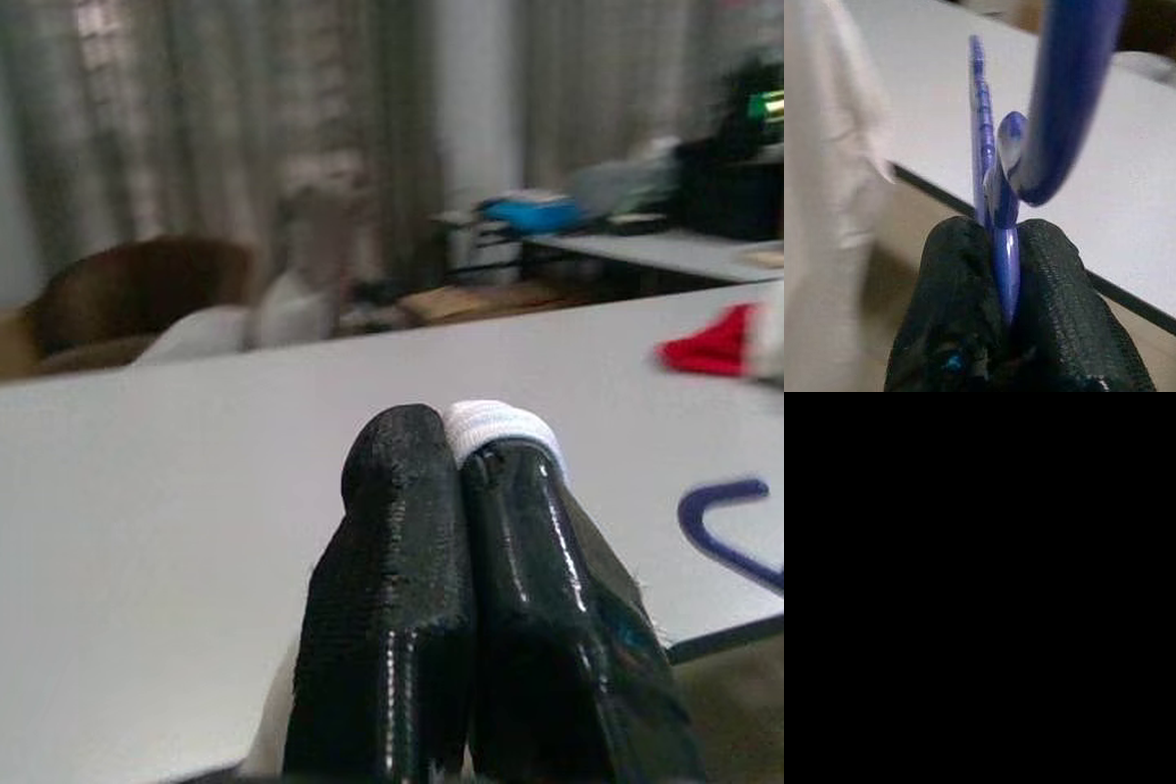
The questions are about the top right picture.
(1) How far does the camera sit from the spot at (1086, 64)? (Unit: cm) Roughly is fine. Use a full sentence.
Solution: The spot at (1086, 64) sits 6 cm from the camera.
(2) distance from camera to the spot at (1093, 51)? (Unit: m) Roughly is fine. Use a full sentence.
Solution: The distance between the lens and the spot at (1093, 51) is 0.06 m.
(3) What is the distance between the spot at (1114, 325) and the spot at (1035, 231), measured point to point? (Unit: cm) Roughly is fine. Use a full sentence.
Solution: The Euclidean distance from the spot at (1114, 325) to the spot at (1035, 231) measures 2 cm.
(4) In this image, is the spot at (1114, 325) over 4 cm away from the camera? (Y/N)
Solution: Y.
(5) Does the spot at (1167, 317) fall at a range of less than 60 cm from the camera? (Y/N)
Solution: Y.
